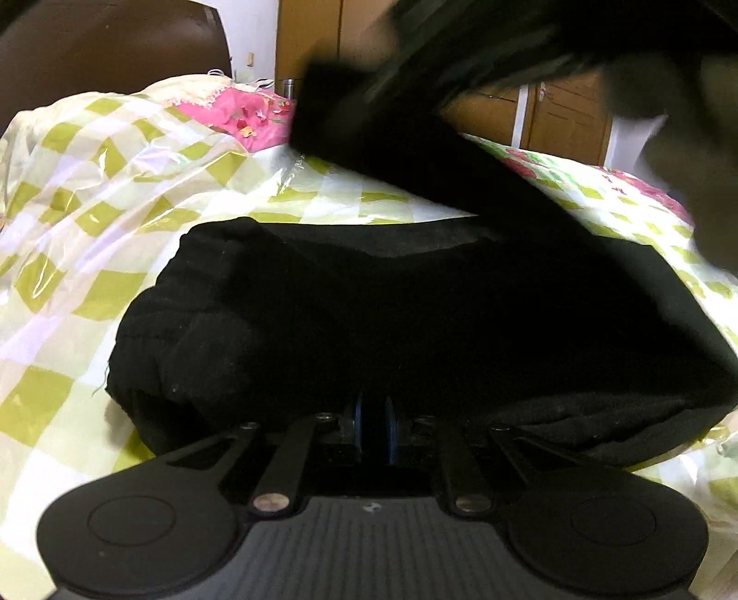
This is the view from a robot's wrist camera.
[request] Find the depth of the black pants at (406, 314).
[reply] 17.7 cm
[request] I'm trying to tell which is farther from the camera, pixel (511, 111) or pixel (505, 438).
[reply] pixel (511, 111)
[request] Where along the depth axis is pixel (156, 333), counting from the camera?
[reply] 13.2 cm
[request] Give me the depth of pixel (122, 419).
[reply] 13.5 cm
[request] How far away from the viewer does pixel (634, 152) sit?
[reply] 206.6 cm
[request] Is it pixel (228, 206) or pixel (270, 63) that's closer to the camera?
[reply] pixel (228, 206)
